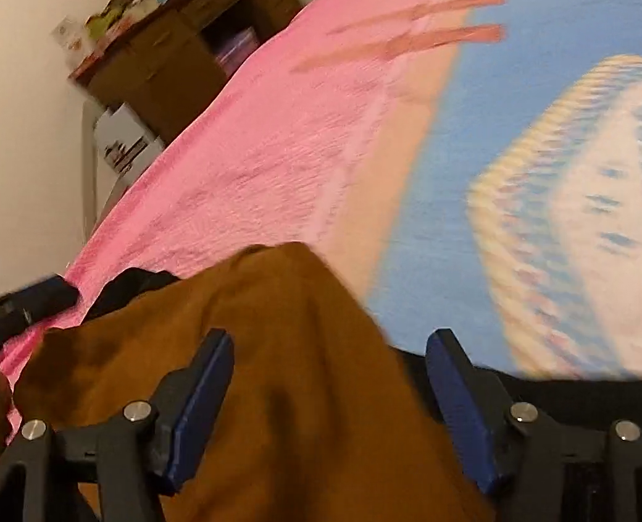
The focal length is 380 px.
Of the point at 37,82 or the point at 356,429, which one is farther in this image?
the point at 37,82

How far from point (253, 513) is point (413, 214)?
0.181 meters

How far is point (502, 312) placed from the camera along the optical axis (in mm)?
161

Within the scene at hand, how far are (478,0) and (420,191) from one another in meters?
0.333

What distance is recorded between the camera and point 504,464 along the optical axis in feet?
0.202

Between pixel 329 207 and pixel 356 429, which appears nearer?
pixel 356 429

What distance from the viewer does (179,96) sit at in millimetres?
1324

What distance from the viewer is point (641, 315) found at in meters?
0.120

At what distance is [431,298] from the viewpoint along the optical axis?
18.4 centimetres

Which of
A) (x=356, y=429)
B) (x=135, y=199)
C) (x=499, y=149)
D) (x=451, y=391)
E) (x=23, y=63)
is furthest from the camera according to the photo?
(x=23, y=63)

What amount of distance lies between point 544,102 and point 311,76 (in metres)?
0.271

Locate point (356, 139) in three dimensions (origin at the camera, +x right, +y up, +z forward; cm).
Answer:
(2.8, 9.6, 29.0)

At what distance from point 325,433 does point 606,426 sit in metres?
0.107

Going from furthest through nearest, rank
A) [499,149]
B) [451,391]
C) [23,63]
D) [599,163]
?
1. [23,63]
2. [499,149]
3. [599,163]
4. [451,391]

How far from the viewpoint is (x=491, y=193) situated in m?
0.203

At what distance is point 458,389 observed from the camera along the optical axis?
88mm

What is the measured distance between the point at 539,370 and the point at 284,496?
11.4 centimetres

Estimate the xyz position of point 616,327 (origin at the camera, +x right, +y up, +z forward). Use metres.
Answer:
(0.126, -0.031, 0.125)

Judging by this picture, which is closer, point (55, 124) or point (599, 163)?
point (599, 163)

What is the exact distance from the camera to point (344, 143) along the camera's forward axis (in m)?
0.293

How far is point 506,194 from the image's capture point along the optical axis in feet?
0.647

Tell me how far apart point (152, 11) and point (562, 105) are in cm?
149.4

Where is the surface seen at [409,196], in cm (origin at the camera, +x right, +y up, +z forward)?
(5.6, 4.0, 23.2)
